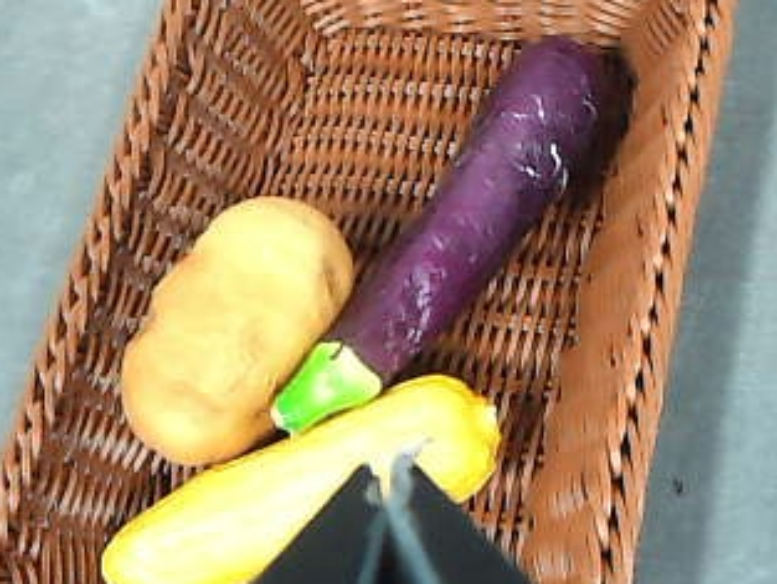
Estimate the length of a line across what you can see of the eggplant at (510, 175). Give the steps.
Physical span: about 15.1 cm
Edges: (346, 409), (599, 49)
Apparent span = sqrt((599 - 346)^2 + (409 - 49)^2) = 440 px
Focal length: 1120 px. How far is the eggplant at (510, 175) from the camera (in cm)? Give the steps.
Distance from the camera = focal length * physical span / apparent span = 1120 * 15.1 / 440 = 38.4 cm
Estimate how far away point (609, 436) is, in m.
0.32
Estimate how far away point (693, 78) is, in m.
0.36
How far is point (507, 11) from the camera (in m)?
0.42
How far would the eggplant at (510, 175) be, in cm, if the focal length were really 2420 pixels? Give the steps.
Distance from the camera = focal length * physical span / apparent span = 2420 * 15.1 / 440 = 83.0 cm
